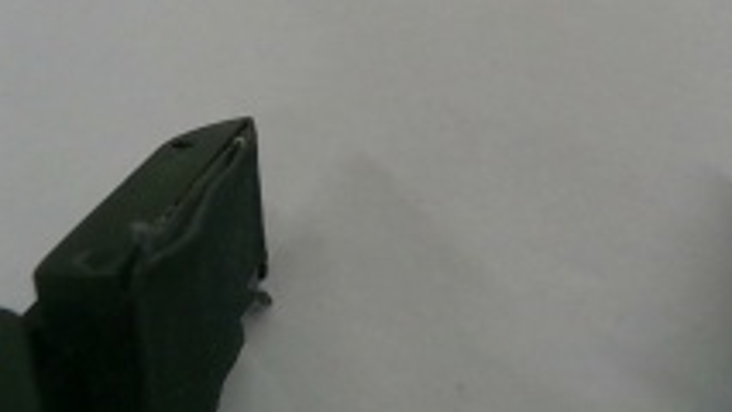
Input: Depth of the spot at pixel (x=702, y=53) from the viewer (metres)? Number only.
Output: 0.117
Input: What is the depth value of the spot at pixel (x=706, y=39) (metres)? Number only.
Output: 0.118
Input: Say the depth of the spot at pixel (x=503, y=159). (in metres) Number only.
Output: 0.114
Input: Would you say the spot at pixel (x=510, y=276) lies more than 0.051 meters from where the camera is?
Output: yes
Input: Depth of the spot at pixel (x=80, y=193) from the viewer (metres)? Number only.
Output: 0.120
Input: Estimate depth: the spot at pixel (x=592, y=272). (in metres) Number only.
Output: 0.105
Input: Find the depth of the spot at pixel (x=664, y=242). (in metres) Number only.
Output: 0.105
